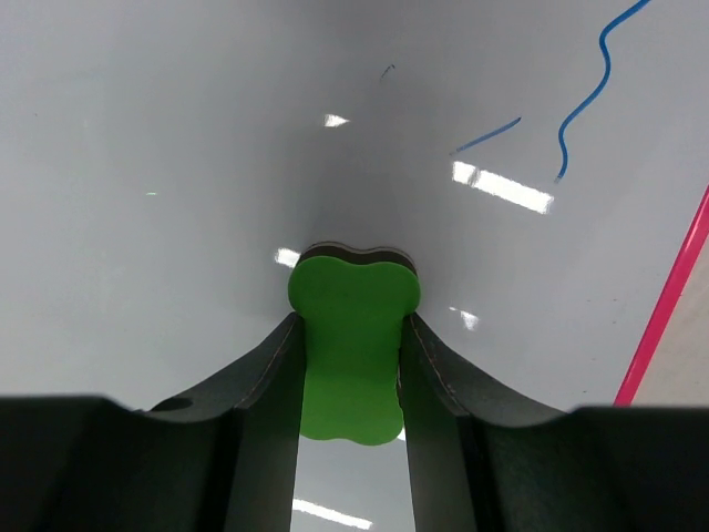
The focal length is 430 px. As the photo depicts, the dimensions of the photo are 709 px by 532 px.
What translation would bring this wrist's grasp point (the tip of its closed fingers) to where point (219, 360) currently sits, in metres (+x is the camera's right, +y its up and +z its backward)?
(-0.052, -0.017, -0.019)

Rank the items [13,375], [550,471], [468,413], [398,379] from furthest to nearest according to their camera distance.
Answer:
1. [13,375]
2. [398,379]
3. [468,413]
4. [550,471]

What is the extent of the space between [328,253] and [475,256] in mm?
49

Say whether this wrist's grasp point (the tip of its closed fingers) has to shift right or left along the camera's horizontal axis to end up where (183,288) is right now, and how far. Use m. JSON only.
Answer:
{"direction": "left", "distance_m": 0.061}

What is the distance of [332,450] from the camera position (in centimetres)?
18.3

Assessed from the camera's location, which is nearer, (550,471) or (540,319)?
(550,471)

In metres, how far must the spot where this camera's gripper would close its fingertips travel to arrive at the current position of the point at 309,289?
0.02

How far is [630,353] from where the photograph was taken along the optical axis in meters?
0.16

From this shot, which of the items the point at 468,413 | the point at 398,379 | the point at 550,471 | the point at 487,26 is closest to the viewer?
the point at 550,471

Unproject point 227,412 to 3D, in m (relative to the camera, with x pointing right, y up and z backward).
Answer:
(-0.019, -0.021, -0.065)

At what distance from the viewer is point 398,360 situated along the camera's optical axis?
14.4cm

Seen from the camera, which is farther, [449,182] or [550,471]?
[449,182]

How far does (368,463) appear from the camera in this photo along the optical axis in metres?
0.18

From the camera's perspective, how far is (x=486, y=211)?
0.14 m

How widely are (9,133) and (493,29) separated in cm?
15.3

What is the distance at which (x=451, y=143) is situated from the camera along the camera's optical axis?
0.13 metres

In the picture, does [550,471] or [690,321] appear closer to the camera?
[550,471]

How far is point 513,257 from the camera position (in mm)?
144

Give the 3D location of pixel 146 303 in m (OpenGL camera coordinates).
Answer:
(-0.078, -0.012, -0.160)

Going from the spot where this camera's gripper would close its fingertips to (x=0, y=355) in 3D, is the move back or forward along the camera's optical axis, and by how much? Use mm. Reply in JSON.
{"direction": "forward", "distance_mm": 26}

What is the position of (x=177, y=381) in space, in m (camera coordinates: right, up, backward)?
(-0.072, -0.044, -0.174)

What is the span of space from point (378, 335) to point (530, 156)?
7.3 cm

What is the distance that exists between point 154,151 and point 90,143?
2.1 cm

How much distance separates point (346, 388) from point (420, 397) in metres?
0.06

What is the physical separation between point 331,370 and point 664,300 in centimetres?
11.6

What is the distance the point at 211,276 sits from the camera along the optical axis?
0.15 meters

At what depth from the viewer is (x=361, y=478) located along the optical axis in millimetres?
188
